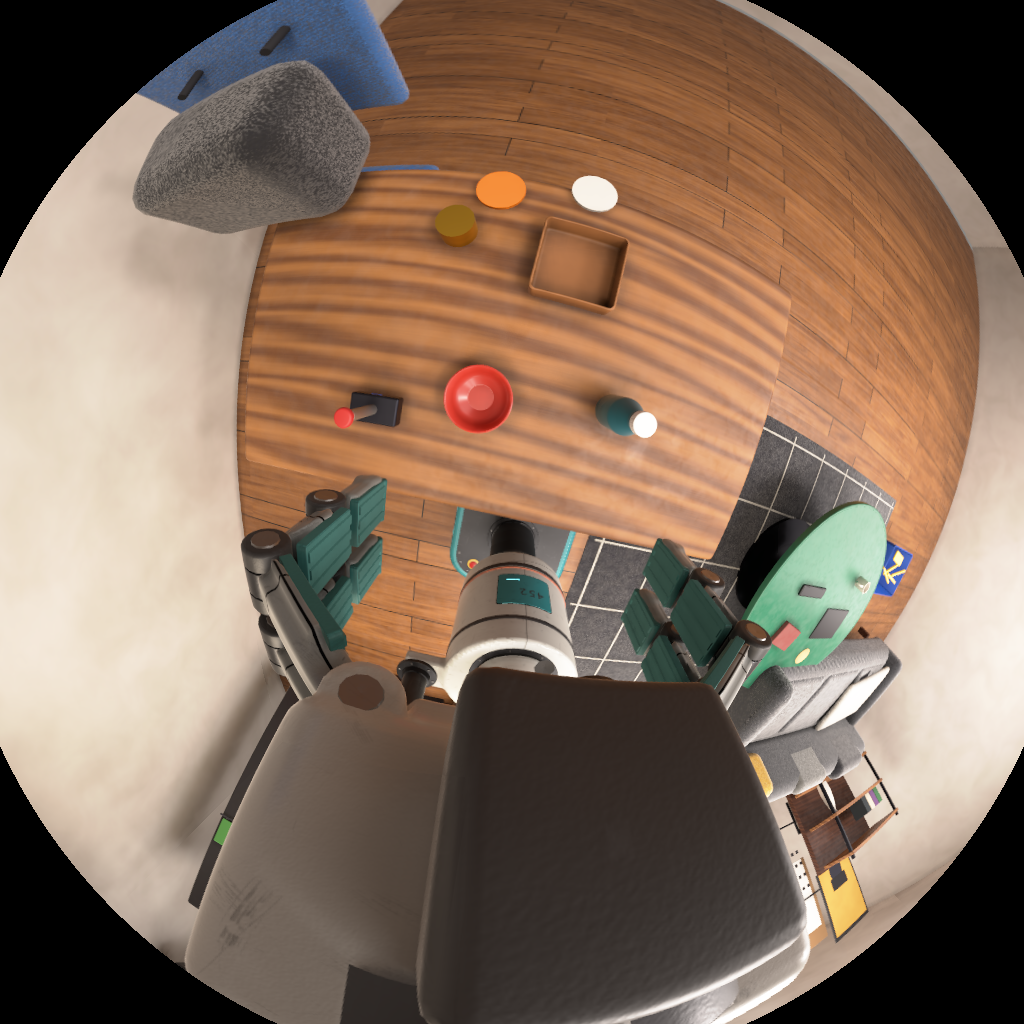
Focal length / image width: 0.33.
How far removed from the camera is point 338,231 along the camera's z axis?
0.422m

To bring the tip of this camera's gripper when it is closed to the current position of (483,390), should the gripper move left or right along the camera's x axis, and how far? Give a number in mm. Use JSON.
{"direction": "left", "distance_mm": 50}

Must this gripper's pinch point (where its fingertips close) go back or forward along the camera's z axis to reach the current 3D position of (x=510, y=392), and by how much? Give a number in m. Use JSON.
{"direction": "forward", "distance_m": 0.357}

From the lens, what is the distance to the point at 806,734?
1565mm

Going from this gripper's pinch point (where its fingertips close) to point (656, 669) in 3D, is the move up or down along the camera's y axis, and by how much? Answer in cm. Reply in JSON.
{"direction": "down", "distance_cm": 4.3}

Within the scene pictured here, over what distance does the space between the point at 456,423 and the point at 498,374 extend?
0.336ft

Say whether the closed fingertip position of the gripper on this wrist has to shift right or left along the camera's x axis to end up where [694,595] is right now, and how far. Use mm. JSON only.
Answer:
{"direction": "right", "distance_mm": 63}

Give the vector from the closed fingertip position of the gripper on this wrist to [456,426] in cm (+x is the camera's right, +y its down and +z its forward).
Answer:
(-9.9, -16.9, 42.8)

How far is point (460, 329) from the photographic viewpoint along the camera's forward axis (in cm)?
51.1

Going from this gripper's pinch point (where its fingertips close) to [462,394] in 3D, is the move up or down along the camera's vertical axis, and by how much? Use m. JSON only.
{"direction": "up", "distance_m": 0.217}

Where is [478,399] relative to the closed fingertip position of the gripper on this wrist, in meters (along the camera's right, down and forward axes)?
(-0.058, -0.210, 0.403)

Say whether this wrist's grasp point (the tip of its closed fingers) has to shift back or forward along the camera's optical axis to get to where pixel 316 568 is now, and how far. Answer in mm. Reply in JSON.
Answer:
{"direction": "back", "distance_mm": 64}

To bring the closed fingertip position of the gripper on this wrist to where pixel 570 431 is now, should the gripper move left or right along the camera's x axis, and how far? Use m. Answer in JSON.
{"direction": "right", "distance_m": 0.101}

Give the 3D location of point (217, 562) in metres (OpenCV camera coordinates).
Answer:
(-1.572, 0.269, 1.318)

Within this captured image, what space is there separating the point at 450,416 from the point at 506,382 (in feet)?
0.340

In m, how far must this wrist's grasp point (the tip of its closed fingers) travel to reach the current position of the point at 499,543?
0.980

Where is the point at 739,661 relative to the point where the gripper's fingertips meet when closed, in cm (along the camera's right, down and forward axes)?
(6.0, 2.1, -7.7)

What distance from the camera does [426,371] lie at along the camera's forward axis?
538mm

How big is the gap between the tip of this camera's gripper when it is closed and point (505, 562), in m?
0.719

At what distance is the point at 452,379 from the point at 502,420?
0.338ft
